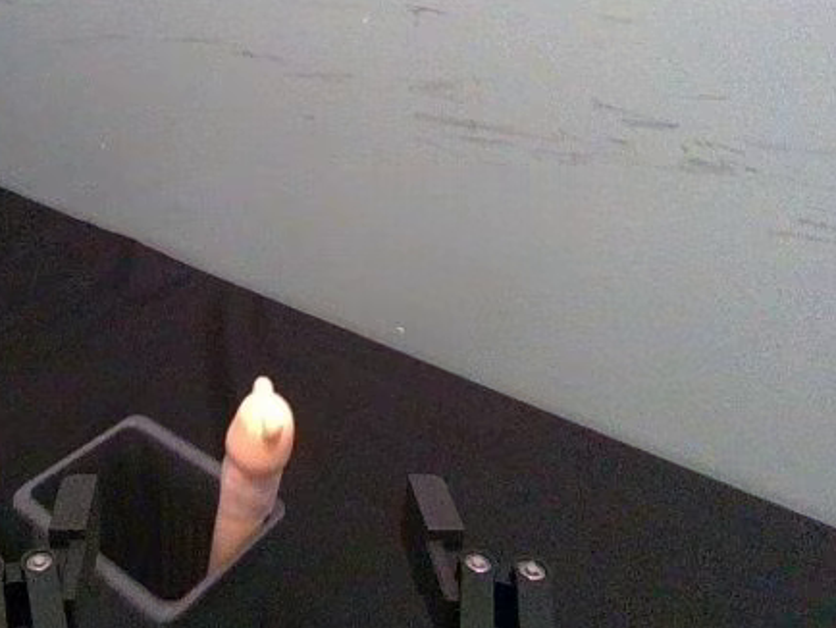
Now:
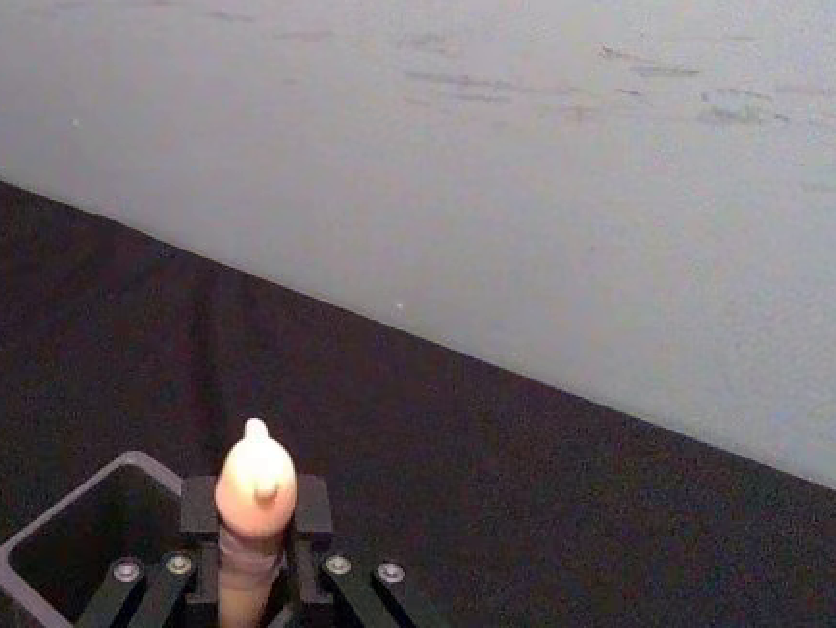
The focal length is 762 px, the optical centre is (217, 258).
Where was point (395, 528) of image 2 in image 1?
[394, 525]
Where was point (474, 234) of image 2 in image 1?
[474, 263]
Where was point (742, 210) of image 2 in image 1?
[715, 251]
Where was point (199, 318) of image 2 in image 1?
[214, 331]
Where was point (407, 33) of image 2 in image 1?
[421, 78]
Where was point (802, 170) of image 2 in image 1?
[767, 217]
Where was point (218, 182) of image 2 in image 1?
[236, 206]
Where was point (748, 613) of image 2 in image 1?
[710, 612]
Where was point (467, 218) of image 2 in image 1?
[468, 249]
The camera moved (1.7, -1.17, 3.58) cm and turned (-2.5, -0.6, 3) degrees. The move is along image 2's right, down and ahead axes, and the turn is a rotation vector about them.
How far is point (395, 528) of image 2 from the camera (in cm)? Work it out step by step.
Same point in image 1: (394, 525)
Lens distortion: small
With the camera's turn undone = (394, 525) rotated by (2.5, 0.6, -3) degrees = (413, 479)
Disparity in y = 479 - 528 = -49 px
Pixels from centre = 479 - 258 = 221 px
Depth = (focal length · move down - pixels from centre · move ahead) / disparity = (762 · (-1.17) - 221 · 3.58) / (-49) = (-891.54 - 791.18) / (-49) = -1682.72 / (-49) = 34.3 cm
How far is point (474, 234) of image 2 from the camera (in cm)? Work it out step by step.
Same point in image 1: (474, 263)
Lens distortion: small
With the camera's turn undone = (474, 263) rotated by (2.5, 0.6, -3) degrees = (482, 216)
Disparity in y = 216 - 234 = -18 px
Pixels from centre = 216 - 258 = -42 px
Depth = (focal length · move down - pixels from centre · move ahead) / disparity = (762 · (-1.17) - (-42) · 3.58) / (-18) = (-891.54 - (-150.36)) / (-18) = -741.18 / (-18) = 41.2 cm
